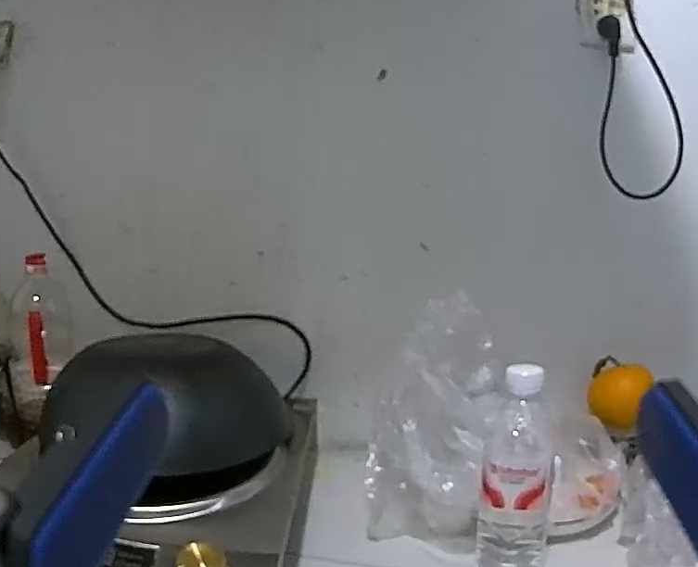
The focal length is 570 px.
**Compared with the surface at column 562, row 542, is the surface at column 394, row 182 closer to the camera? Write 1 for yes and 0 for no.**
0

**does the surface at column 215, row 562 exceed 31 centimetres in distance from the camera
Write 1 for yes and 0 for no.**
1

**Tell me the distance between the surface at column 215, row 562 and the surface at column 588, row 206.**
65.3 centimetres

**Need depth of the surface at column 105, row 245 from the camera.**
80.5 centimetres

**How far does the surface at column 588, row 206 lie from the point of view of this shot?**
74.8 centimetres

**depth from camera for the surface at column 434, row 9**
72.7 centimetres

**Quick one: depth of the surface at column 664, row 325?**
76.2 centimetres

**Length of the straight line joining the surface at column 664, row 325 and the surface at column 394, row 182?**
46.0 centimetres

